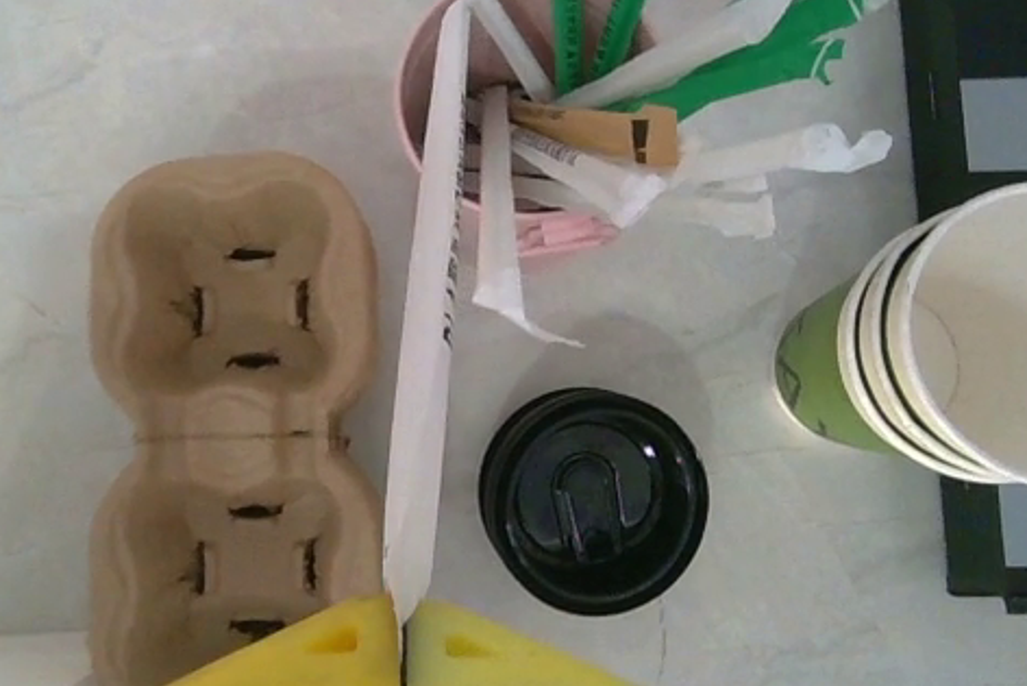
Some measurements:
Relative to the brown cup carrier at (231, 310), the black lid is on the right in the image.
For the black lid versus the brown cup carrier in the camera frame, the vertical direction is down.
